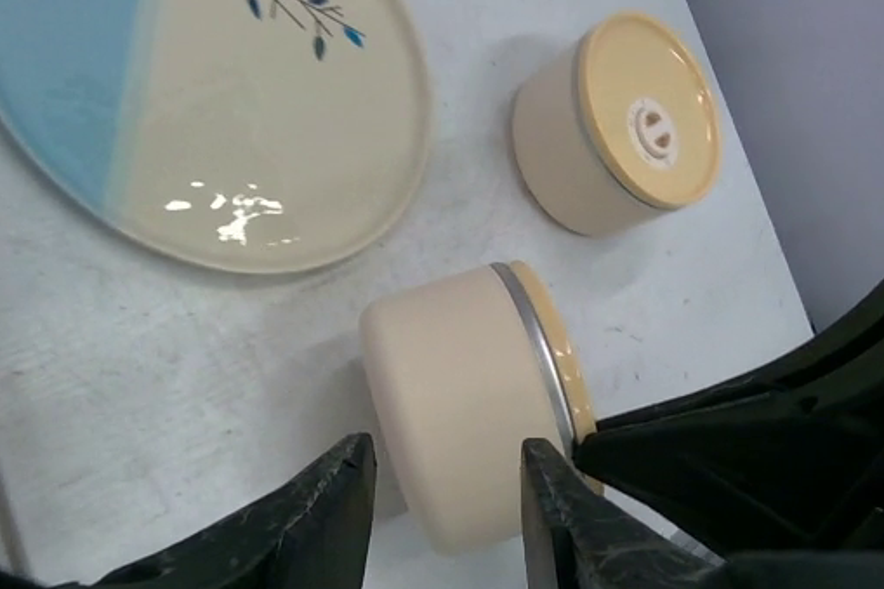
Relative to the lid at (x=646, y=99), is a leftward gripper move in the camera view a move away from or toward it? away from
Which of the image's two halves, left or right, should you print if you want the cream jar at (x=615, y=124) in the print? right
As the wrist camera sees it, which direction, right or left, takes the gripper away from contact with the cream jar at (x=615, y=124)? left
